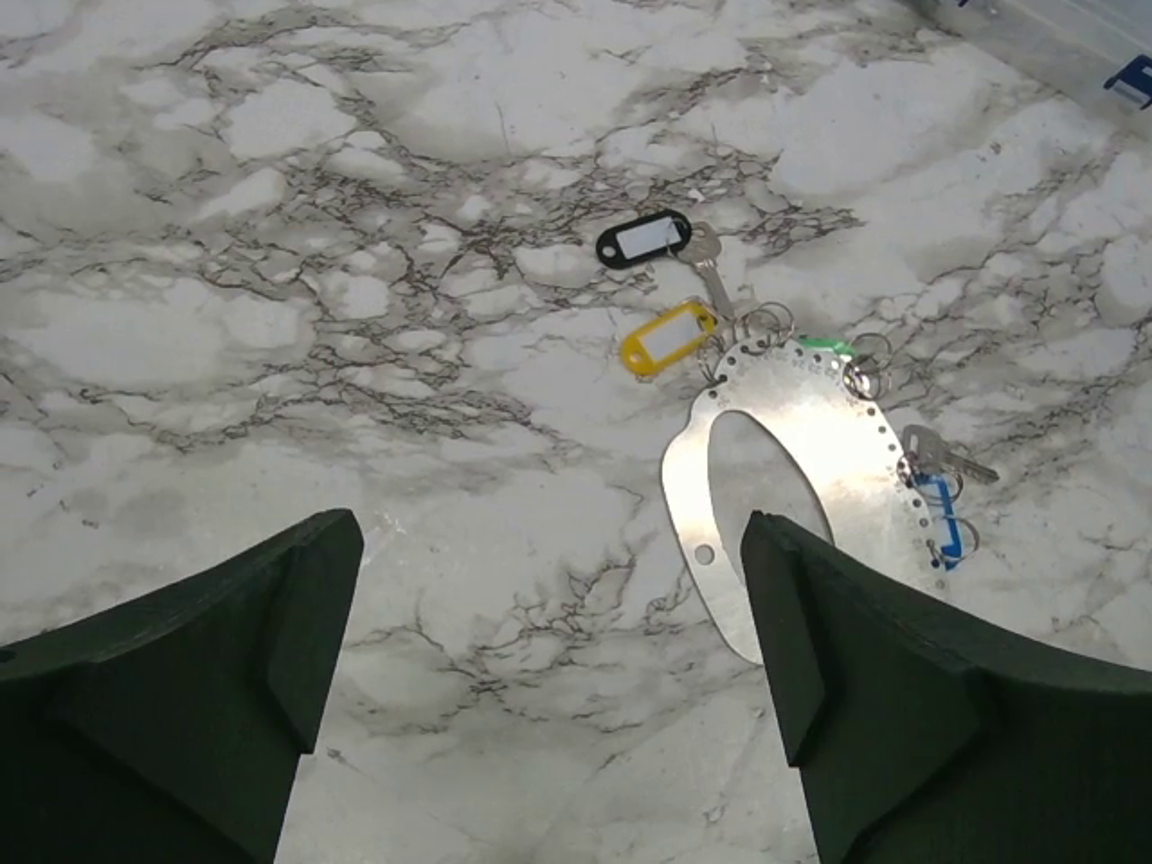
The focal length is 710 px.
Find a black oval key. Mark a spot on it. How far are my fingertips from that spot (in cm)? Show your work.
Where the fingertips would meet: pixel (549, 530), depth ≈ 14.9 cm
Black oval key: pixel (654, 234), depth ≈ 34.4 cm
Ahead = object depth - fingertip depth = 34.4 - 14.9 = 19.5 cm
Right of the fingertips ≈ 4.2 cm
Down from the fingertips ≈ -11.9 cm
Straight-line distance = sqrt(ahead^2 + right^2 + down^2) = sqrt(19.5^2 + 4.2^2 + (-11.9)^2) = 23.2 cm
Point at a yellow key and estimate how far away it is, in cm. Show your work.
Location: (666, 341)
Edge pixels: (624, 365), (711, 313)
Apparent span = sqrt((711 - 624)^2 + (365 - 313)^2) = 101 px
Real span ≈ 5.0 cm
Depth = focal length * real span / apparent span = 710 * 5.0 / 101 = 35.1 cm
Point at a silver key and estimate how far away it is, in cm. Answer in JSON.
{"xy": [929, 450], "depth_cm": 34.5}
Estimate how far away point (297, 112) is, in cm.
33.5
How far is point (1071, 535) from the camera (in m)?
0.347
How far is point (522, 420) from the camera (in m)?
0.317
